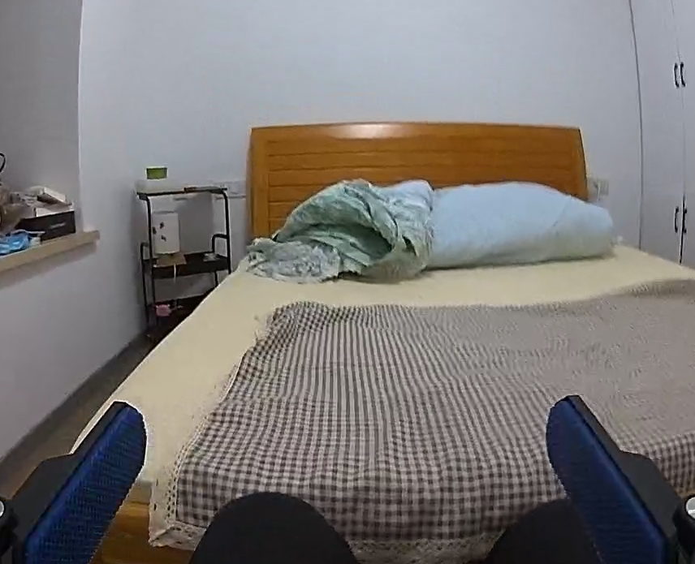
For the surface at (269, 23) versus the surface at (28, 205), closer to the camera is the surface at (28, 205).
From where the picture was taken, the surface at (297, 164) is about 230 centimeters away.
The surface at (297, 164) and the surface at (58, 92) sit about 114 centimeters from each other.
Relative to the camera, the surface at (243, 118) is deeper than the surface at (58, 92) by 73 centimeters.
The Euclidean distance from the surface at (112, 302) to the surface at (28, 205) measures 59 centimeters.
